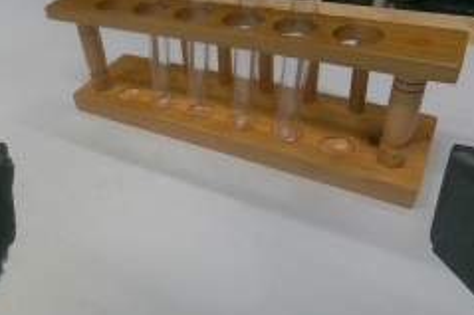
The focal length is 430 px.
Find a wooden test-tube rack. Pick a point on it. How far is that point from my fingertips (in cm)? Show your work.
Where the fingertips would meet: pixel (211, 161), depth ≈ 11.2 cm
Wooden test-tube rack: pixel (361, 149), depth ≈ 24.5 cm
Ahead = object depth - fingertip depth = 24.5 - 11.2 = 13.3 cm
Right of the fingertips ≈ 9.6 cm
Down from the fingertips ≈ 0.1 cm
Straight-line distance = sqrt(ahead^2 + right^2 + down^2) = sqrt(13.3^2 + 9.6^2 + 0.1^2) = 16.4 cm
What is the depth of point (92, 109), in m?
0.328
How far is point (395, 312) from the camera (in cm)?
18.4
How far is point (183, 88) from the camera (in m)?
0.317
